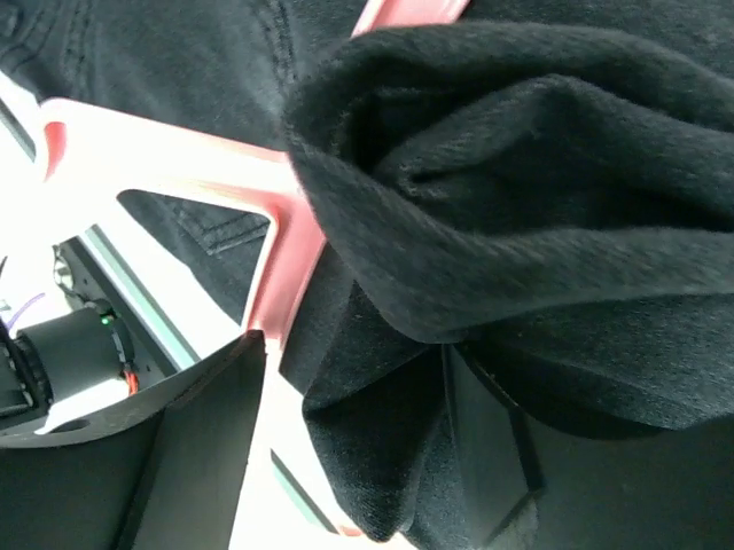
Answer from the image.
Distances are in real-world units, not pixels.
point (135, 322) to point (190, 461) dist:
30.0 cm.
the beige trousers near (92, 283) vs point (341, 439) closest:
Beige trousers not found.
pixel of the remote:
Not visible.
farther from viewpoint point (540, 531) vs point (361, 378):
Point (361, 378).
